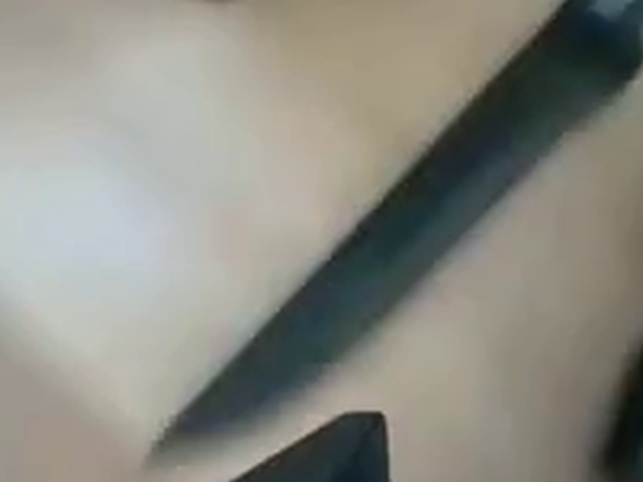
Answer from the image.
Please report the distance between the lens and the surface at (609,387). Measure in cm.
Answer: 18.7 centimeters
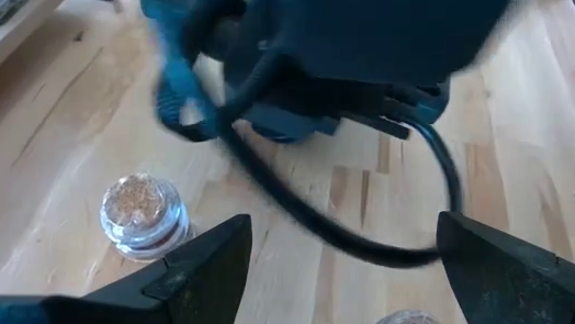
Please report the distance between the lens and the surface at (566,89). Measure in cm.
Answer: 33.6 centimeters
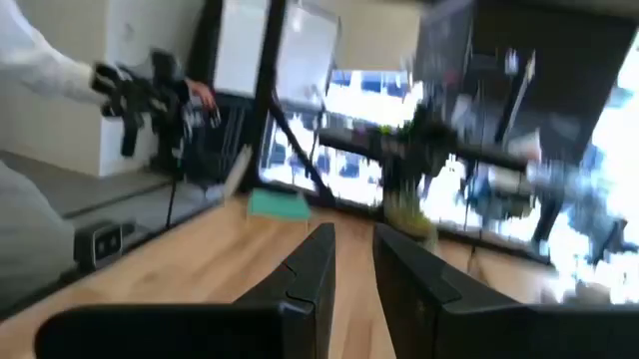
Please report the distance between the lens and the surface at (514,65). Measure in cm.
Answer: 141.7 centimeters
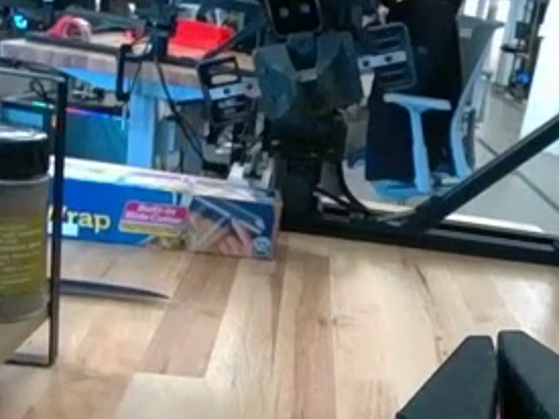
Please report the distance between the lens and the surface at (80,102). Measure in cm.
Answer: 249.5 centimeters
